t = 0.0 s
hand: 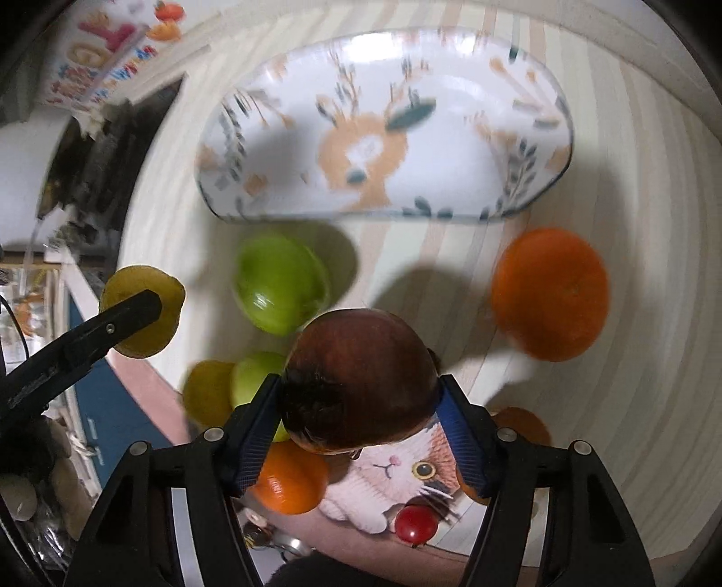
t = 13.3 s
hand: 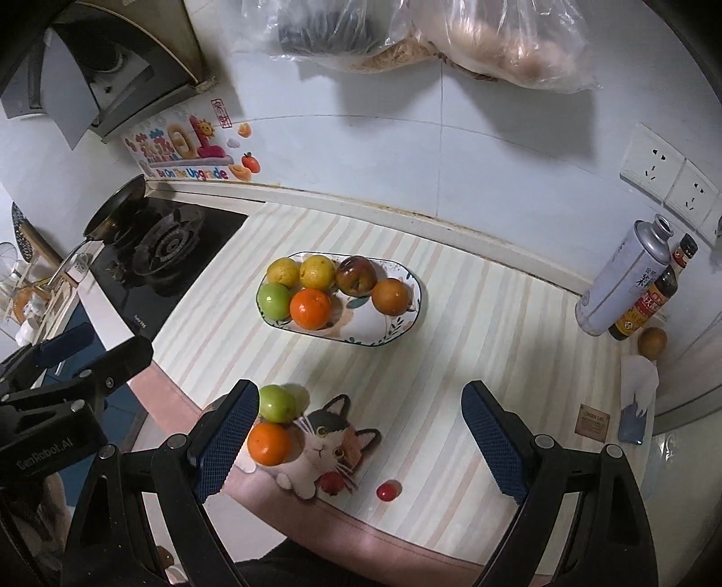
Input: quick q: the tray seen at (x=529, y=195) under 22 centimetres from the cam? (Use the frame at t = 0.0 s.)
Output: yep
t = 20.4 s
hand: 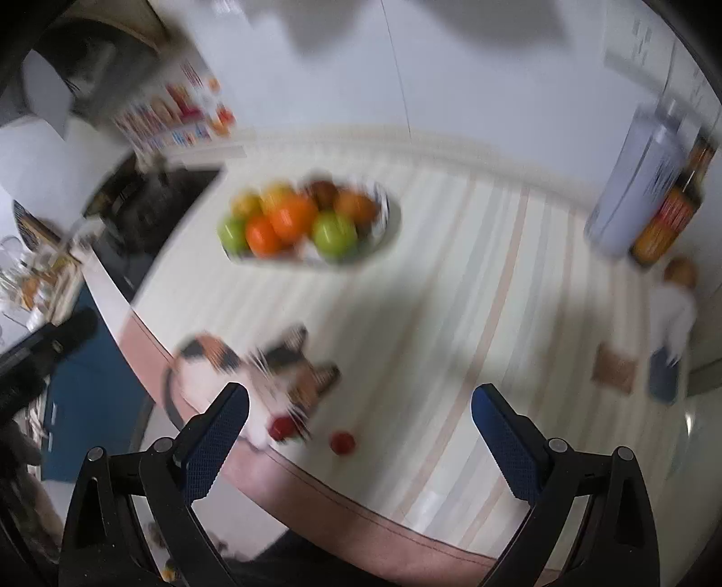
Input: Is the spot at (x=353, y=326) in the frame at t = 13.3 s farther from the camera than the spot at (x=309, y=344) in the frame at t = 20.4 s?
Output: yep
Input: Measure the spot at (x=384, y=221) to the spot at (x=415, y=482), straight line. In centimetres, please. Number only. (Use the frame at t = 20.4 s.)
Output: 31.6
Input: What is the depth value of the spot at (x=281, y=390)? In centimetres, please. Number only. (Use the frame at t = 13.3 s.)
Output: 36.1
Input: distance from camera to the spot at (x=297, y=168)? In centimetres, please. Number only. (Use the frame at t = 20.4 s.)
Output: 49.5
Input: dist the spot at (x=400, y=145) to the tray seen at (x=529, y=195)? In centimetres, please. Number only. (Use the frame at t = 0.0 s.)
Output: 8.6
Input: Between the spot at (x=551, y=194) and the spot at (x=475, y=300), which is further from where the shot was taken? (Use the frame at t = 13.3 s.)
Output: spot at (x=475, y=300)
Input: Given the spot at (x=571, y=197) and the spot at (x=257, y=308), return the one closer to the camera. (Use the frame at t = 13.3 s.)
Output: spot at (x=571, y=197)
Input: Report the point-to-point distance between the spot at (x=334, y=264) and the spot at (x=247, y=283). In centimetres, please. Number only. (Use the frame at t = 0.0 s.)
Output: 6.0
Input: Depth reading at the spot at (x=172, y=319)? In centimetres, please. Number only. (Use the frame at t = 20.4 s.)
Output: 41.9
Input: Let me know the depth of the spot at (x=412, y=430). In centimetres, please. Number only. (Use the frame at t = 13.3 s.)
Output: 34.9
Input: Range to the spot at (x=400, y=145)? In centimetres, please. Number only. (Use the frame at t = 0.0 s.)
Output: 15.3
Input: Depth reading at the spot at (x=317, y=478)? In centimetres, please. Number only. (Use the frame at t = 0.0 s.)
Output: 15.4
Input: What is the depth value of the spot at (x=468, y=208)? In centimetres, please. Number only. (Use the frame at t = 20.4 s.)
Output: 36.9
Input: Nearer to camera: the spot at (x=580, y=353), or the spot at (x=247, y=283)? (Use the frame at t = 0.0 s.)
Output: spot at (x=580, y=353)
